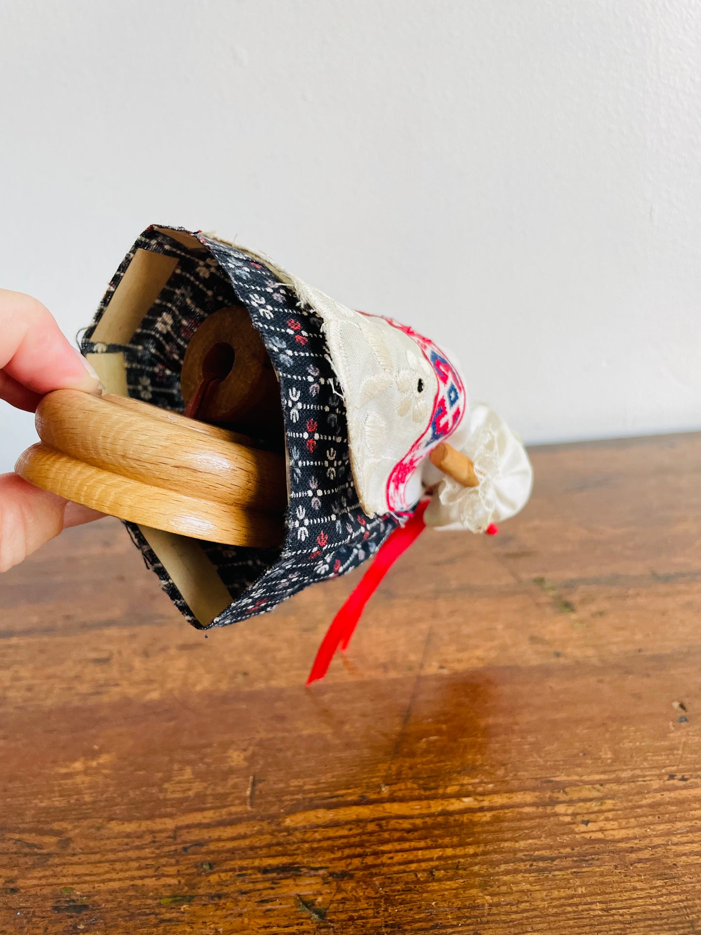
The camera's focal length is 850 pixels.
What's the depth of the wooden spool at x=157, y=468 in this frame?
6.7 inches
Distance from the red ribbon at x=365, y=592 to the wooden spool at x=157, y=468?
3.9 inches
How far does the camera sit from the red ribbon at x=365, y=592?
9.9 inches
